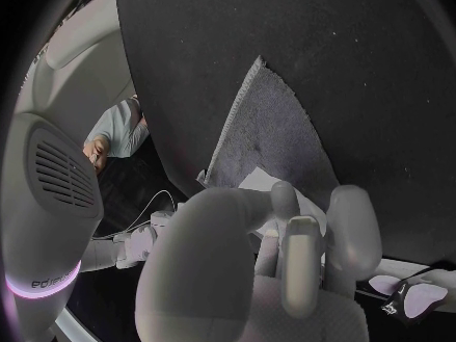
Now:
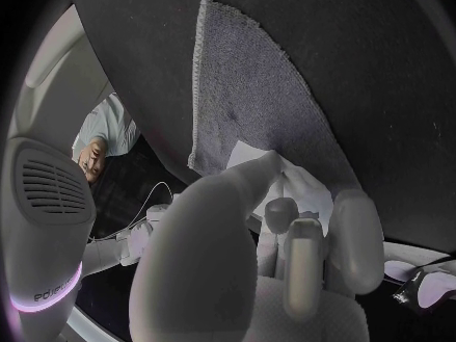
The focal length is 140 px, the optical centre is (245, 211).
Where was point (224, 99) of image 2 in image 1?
[254, 134]
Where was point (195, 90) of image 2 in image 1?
[229, 121]
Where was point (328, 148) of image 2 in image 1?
[329, 182]
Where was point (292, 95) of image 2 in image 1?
[308, 143]
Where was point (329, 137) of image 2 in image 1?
[331, 175]
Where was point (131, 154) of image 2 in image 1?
[132, 159]
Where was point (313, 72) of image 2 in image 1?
[325, 131]
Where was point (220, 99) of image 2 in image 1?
[250, 133]
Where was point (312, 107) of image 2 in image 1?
[321, 154]
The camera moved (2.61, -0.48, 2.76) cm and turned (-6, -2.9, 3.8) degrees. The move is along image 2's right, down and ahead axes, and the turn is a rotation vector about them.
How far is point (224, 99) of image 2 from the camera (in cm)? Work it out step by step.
In image 1: (254, 134)
Lens distortion: too large to triangulate
Depth ~ 9.3 cm
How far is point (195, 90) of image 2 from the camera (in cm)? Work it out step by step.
In image 1: (229, 121)
Lens distortion: too large to triangulate
Depth ~ 9.7 cm
